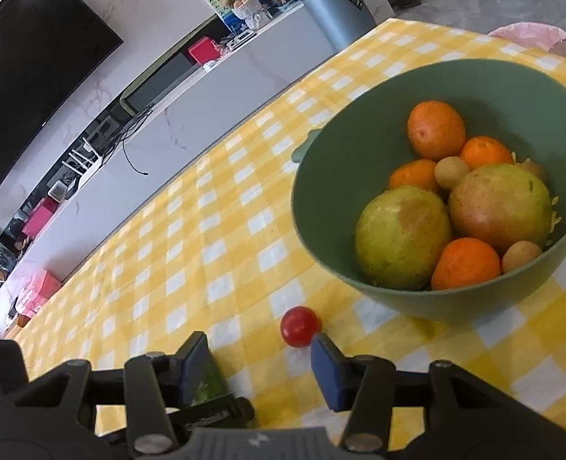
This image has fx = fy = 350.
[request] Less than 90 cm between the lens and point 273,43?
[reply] no
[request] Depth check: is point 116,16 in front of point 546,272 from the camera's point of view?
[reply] no
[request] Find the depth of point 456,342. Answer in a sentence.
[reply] The camera's distance to point 456,342 comes out to 19 cm.
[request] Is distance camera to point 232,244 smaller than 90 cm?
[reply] yes
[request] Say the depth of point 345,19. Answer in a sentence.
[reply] From the lens, point 345,19 is about 132 cm away.
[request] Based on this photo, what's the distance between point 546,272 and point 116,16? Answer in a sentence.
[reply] Taking depth into account, point 546,272 and point 116,16 are 193 cm apart.
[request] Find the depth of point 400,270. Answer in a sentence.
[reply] The estimated depth of point 400,270 from the camera is 20 cm.
